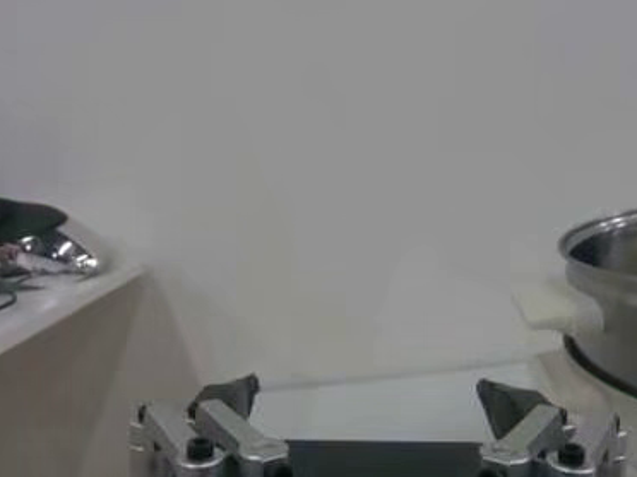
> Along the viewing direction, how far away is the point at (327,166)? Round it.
69 cm
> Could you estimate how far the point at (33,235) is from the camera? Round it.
67 cm
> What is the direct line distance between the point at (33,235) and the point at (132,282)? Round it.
13 cm
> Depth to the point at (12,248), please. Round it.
67 cm
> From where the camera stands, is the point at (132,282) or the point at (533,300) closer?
The point at (533,300)
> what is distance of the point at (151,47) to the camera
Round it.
69 cm
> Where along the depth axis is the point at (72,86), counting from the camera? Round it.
71 cm
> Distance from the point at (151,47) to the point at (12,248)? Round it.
29 cm
